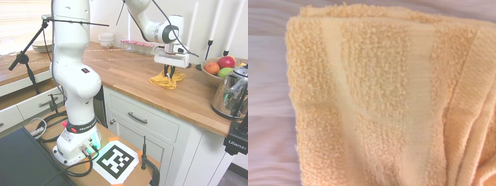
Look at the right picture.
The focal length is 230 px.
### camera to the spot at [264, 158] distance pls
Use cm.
18.2 cm from the camera.

